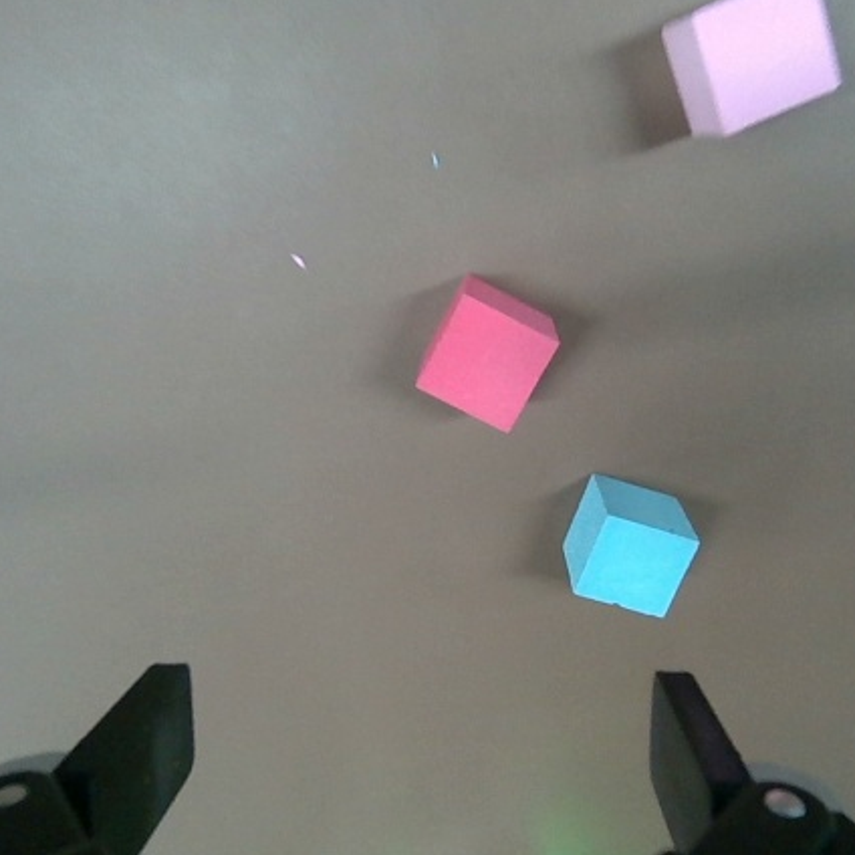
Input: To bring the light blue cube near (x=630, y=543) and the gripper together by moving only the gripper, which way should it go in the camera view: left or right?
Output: right
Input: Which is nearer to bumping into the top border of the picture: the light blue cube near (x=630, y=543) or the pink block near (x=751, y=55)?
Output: the pink block
